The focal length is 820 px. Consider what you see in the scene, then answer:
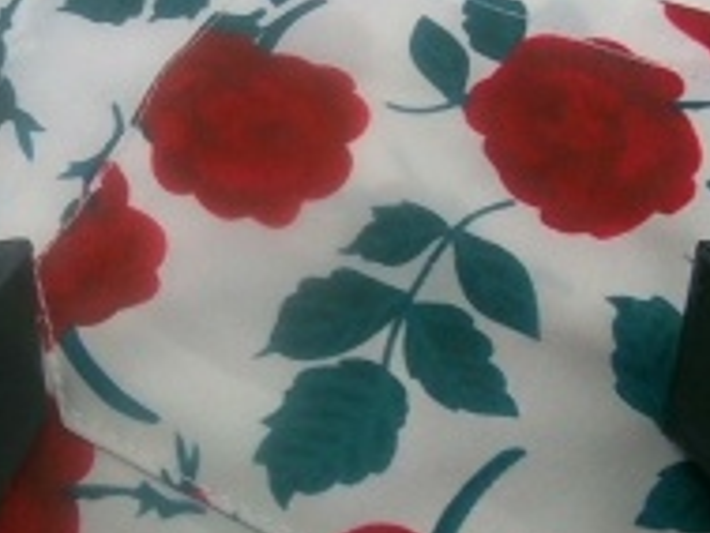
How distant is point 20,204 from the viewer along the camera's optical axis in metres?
0.097

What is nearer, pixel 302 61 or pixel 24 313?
pixel 24 313

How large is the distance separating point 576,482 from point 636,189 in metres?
0.037

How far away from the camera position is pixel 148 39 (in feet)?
0.406

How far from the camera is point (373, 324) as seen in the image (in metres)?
0.094

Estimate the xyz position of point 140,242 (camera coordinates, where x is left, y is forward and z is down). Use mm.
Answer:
(26, 95, -3)

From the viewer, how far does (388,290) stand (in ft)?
0.313

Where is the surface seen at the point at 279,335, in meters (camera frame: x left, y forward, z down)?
(0.009, 0.093, 0.008)

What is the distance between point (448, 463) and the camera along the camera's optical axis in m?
0.088

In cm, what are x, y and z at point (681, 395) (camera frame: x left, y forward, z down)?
(-3.4, 8.9, 1.3)

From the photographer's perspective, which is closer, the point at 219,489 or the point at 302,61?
the point at 219,489

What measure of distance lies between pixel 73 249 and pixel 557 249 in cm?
5.7

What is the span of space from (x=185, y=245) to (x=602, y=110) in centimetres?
5.6

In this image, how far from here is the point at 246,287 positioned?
9.4cm

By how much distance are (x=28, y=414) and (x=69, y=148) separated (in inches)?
1.43

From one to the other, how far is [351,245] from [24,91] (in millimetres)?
58

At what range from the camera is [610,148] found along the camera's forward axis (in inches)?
4.17

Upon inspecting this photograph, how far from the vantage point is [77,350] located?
89mm

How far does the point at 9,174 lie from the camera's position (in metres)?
0.103

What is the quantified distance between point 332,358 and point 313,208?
0.74 inches
